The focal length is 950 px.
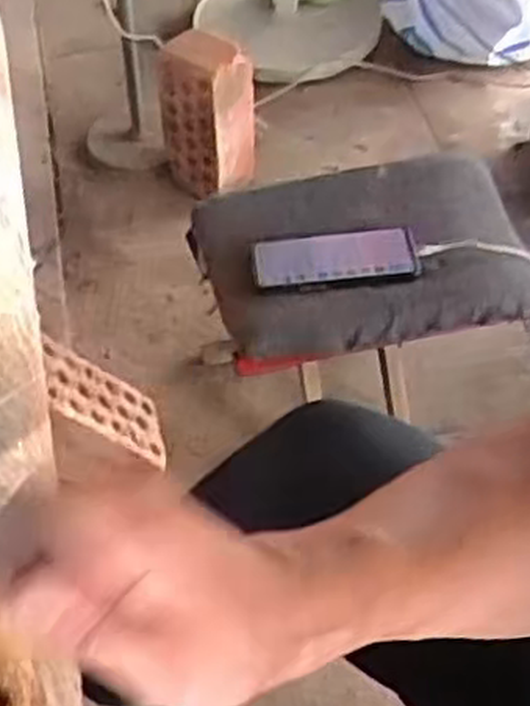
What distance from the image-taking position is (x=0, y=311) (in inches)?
24.82

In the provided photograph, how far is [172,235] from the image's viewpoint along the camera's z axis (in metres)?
1.44

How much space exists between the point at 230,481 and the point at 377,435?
99 mm

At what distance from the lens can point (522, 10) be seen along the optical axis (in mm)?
1551

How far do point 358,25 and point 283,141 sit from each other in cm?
28.8

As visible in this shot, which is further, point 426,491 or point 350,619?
point 426,491

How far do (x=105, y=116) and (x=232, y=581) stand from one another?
1.35m

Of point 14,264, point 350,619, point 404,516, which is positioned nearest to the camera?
point 350,619

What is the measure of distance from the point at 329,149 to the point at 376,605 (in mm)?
1234

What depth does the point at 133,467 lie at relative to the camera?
3.410ft

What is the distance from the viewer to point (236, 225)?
1.02 m

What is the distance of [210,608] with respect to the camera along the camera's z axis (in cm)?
32.7

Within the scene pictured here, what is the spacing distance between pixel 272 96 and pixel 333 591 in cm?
133.7

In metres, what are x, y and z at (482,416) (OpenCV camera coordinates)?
(0.265, 0.080, 1.209)

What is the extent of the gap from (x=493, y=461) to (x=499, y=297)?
518 mm

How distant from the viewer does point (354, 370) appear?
1184 millimetres

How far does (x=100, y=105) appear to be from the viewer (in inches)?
62.12

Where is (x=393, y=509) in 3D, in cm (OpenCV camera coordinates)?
(5.5, 6.9, 42.1)

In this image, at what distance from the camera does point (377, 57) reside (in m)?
1.65

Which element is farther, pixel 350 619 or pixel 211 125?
pixel 211 125

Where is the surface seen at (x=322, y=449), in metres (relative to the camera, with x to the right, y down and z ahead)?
(0.036, 0.062, 0.611)

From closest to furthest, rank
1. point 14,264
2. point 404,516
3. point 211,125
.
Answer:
point 404,516 → point 14,264 → point 211,125

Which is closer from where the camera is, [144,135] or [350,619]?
[350,619]
